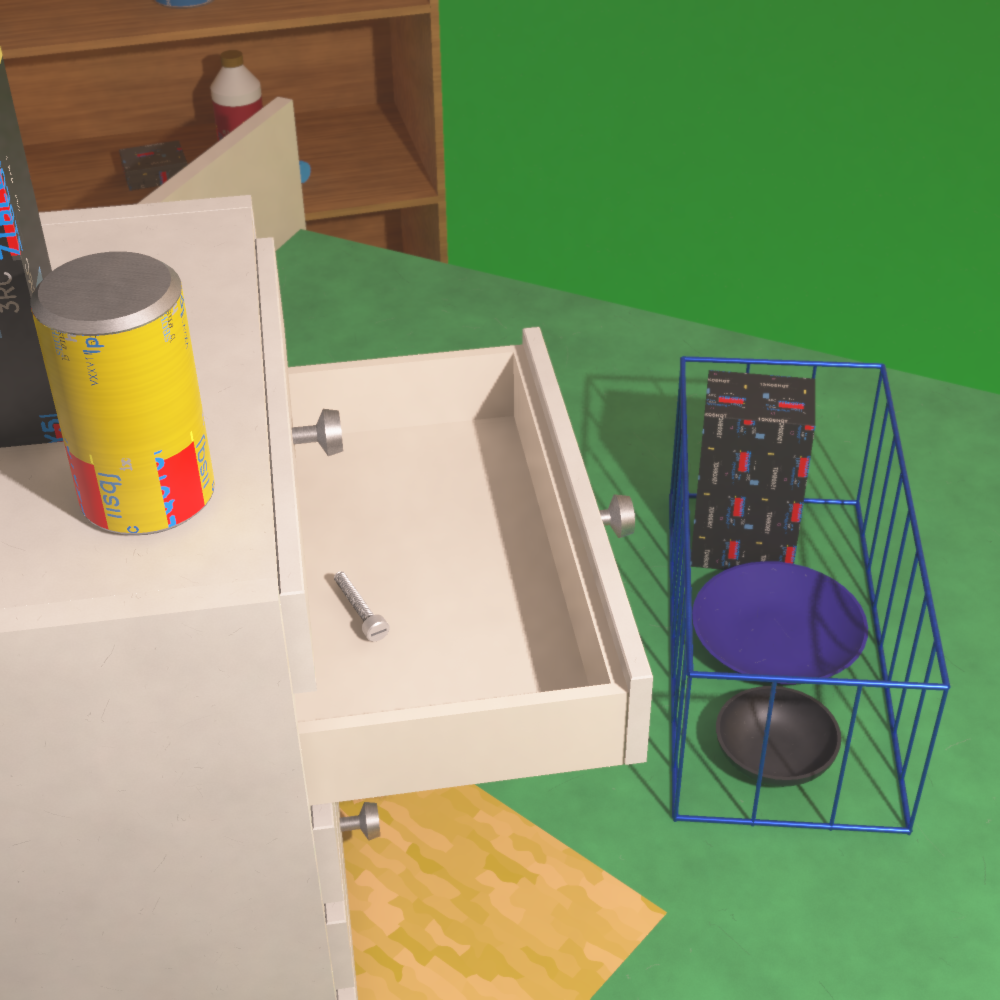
Is the spot at pixel (857, 644) farther from the camera than the can at (125, 390)? True or false? -> True.
Is the bowl at (790, 738) farther from the camera than the spot at pixel (958, 390)? True or false? -> False.
Estimate how far the bowl at (790, 738) lies from the box at (752, 468) in the physical scene. Reply in plain English. -> The Euclidean distance from the box at (752, 468) to the bowl at (790, 738) measures 0.8 ft.
Say the depth of the box at (752, 468). Reply in plain English. -> The image puts the box at (752, 468) at a depth of 4.3 ft.
What's the straight distance from the can at (125, 390) over to the spot at pixel (823, 589)? Reply in plain English. -> The distance separating the can at (125, 390) and the spot at pixel (823, 589) is roughly 2.7 ft.
How far off is the spot at pixel (795, 547) from whoever took this picture? Reply in plain English. -> Along the camera's viewing axis, the spot at pixel (795, 547) is 4.4 ft out.
